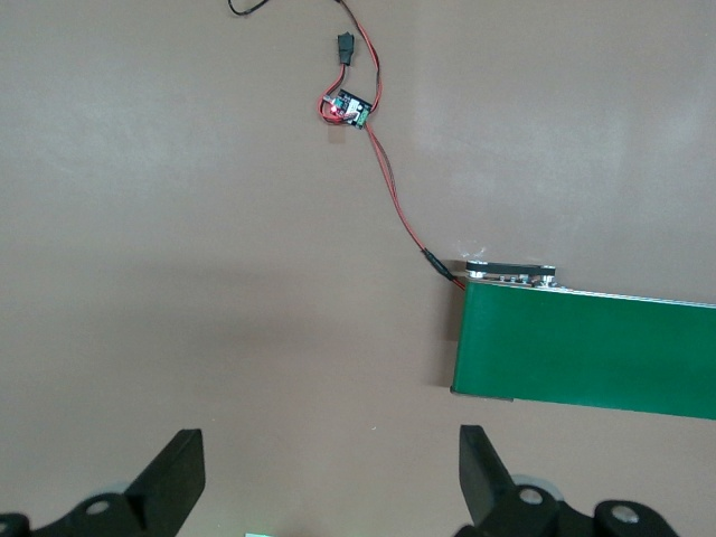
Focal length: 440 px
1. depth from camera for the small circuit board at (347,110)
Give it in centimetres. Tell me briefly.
Depth: 57.9 centimeters.
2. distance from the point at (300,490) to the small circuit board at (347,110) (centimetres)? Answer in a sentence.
It comes to 57.7 centimeters.
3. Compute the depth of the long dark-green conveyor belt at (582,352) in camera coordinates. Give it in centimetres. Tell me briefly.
Roughly 55.2 centimeters.
